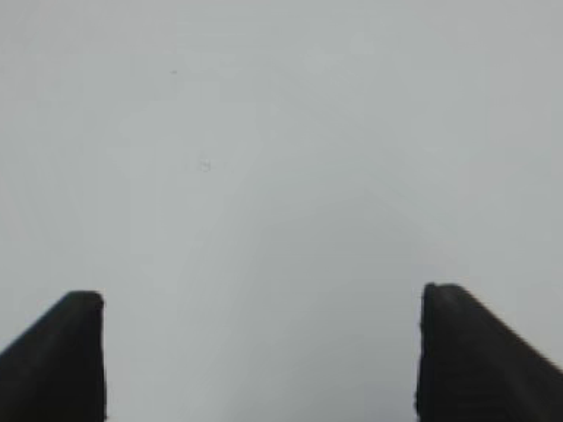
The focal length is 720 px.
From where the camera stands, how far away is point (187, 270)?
385 millimetres

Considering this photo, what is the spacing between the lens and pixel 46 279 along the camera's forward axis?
0.379 m

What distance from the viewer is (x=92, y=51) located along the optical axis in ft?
1.583

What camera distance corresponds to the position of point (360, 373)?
1.165 feet

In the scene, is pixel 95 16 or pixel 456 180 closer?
pixel 456 180

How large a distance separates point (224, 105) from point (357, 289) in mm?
153

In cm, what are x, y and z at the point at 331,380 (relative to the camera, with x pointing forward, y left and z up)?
(35.2, -2.4, -8.3)

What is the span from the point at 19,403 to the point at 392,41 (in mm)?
450

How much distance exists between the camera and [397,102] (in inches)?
18.24

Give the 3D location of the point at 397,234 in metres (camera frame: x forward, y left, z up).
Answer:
(0.403, -0.065, -0.013)

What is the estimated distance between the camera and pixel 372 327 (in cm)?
36.9

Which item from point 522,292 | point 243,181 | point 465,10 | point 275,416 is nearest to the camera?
point 275,416

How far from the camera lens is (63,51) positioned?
48.1 cm

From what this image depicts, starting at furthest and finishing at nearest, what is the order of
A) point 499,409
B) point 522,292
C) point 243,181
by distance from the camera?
1. point 243,181
2. point 522,292
3. point 499,409

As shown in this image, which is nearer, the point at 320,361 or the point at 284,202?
the point at 320,361

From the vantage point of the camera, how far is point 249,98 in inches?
18.19

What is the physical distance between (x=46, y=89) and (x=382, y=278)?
9.72 inches

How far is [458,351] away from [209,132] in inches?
14.07

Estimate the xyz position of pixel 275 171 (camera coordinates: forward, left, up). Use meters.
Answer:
(0.427, 0.004, 0.024)

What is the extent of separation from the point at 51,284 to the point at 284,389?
13.4 cm

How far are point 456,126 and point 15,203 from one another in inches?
10.63

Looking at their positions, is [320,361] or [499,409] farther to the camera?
[320,361]

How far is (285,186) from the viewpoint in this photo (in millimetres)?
421
